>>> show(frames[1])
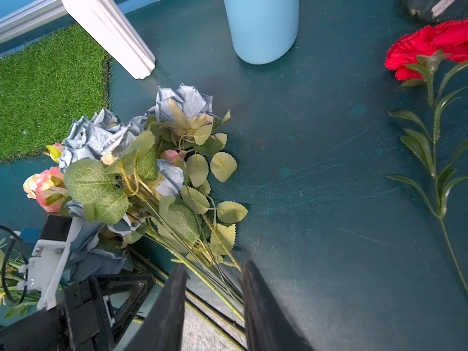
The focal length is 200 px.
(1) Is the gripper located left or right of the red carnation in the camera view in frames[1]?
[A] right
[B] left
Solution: [B] left
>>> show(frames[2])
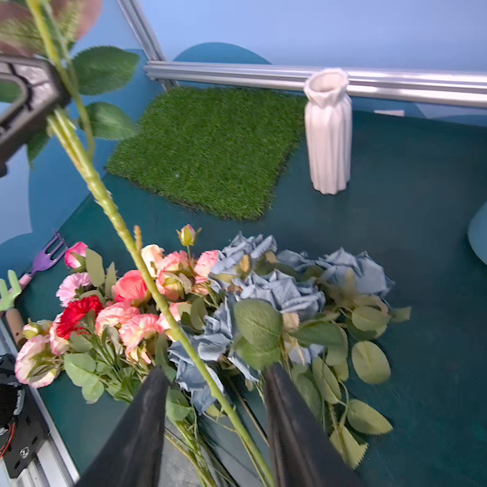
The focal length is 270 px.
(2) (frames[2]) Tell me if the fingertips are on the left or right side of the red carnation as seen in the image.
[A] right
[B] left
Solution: [A] right
